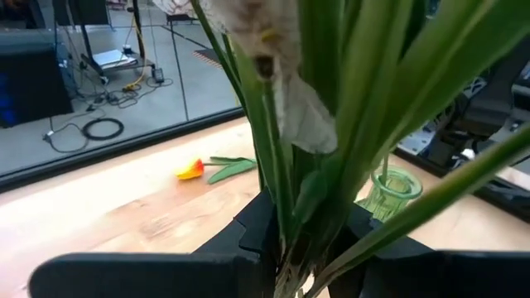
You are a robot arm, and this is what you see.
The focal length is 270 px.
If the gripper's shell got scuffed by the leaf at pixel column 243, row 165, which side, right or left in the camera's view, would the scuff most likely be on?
left
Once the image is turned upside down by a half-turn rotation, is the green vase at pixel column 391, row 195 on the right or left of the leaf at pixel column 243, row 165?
left
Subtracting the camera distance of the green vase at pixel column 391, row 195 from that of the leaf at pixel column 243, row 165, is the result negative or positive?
positive
